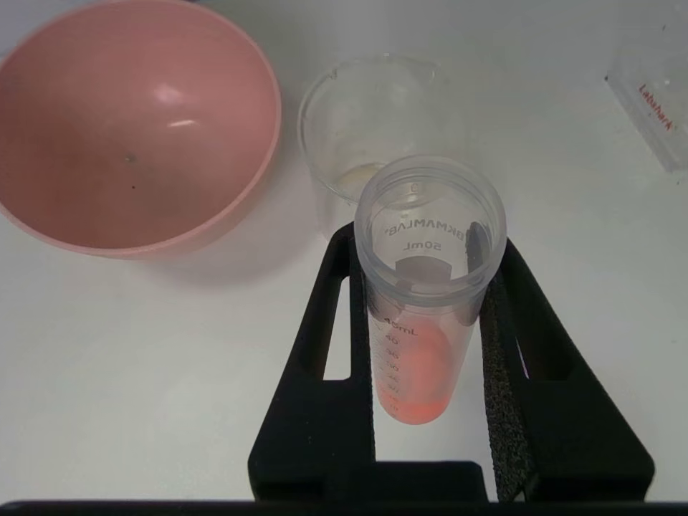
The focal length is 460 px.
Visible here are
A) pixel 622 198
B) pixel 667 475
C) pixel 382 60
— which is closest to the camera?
pixel 382 60

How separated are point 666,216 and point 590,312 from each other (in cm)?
9.4

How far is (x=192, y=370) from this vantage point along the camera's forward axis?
0.284m

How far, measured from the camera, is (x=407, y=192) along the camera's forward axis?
0.112 metres

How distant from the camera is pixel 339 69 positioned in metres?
0.218

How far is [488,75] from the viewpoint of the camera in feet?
1.111

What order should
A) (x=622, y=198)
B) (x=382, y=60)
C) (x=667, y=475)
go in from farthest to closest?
(x=622, y=198), (x=667, y=475), (x=382, y=60)

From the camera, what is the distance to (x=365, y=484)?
61mm

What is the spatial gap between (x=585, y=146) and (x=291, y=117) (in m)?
0.213

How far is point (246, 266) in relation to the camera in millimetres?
301

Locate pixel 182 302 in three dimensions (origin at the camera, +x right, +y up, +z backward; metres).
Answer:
(-0.099, -0.028, -0.295)

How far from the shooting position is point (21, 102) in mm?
260

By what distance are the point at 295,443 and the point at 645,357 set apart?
0.292 metres

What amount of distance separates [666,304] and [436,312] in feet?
0.885

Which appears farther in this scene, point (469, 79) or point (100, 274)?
point (469, 79)

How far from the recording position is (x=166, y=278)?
300 mm

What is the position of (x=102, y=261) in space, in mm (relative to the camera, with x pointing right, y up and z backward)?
(-151, -2, -303)

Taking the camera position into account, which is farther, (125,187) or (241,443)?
(125,187)

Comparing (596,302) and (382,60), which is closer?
(382,60)

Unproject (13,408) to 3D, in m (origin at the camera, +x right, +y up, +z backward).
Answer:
(-0.189, -0.086, -0.279)

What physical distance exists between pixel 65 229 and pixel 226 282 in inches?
3.58

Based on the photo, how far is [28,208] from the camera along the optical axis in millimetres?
241

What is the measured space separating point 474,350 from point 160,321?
0.194 meters
